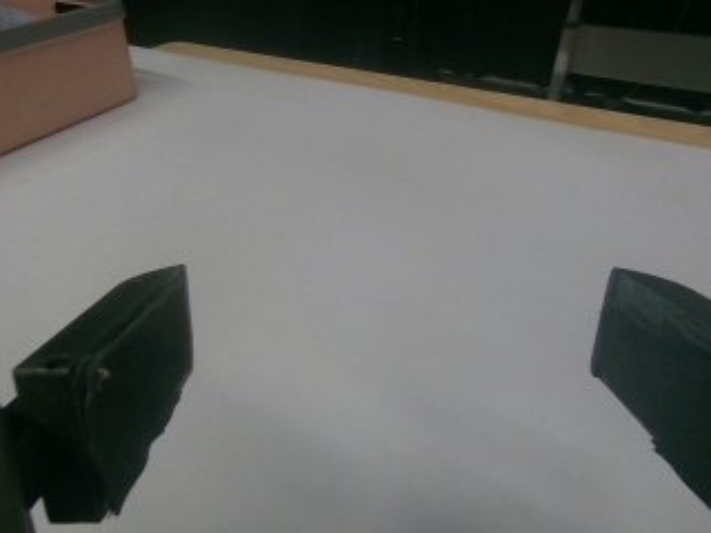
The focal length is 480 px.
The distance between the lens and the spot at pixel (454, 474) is 0.177 metres.
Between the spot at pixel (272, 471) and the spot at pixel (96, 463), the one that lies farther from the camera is the spot at pixel (272, 471).
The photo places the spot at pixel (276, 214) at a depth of 0.311 metres.
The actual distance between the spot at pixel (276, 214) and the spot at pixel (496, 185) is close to 0.150 metres.
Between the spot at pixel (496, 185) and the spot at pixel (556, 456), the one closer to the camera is the spot at pixel (556, 456).
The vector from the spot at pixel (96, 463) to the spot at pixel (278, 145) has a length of 0.349 metres.
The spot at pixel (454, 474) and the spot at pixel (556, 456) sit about 0.039 metres from each other.
